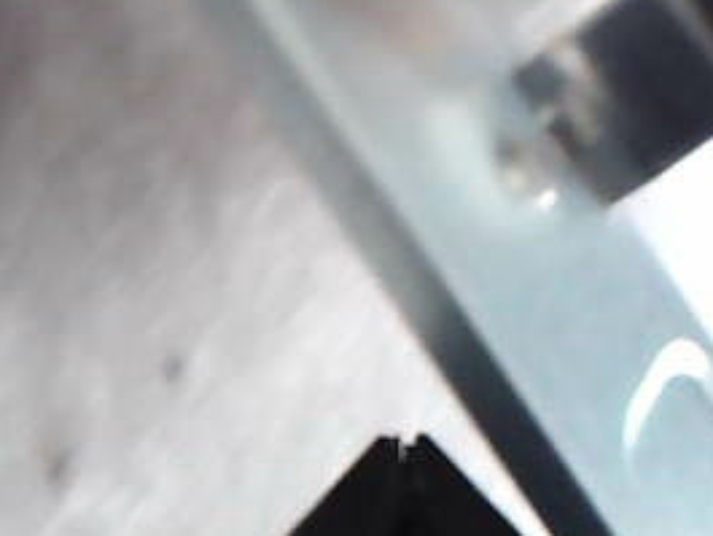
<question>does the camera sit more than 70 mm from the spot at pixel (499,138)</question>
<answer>yes</answer>
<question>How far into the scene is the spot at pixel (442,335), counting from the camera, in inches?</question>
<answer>4.9 in</answer>
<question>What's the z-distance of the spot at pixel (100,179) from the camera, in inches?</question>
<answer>6.4 in</answer>
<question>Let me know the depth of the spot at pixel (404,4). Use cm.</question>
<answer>12.4 cm</answer>
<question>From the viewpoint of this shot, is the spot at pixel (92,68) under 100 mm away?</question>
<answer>no</answer>
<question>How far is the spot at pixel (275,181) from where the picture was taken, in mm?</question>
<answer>200 mm</answer>
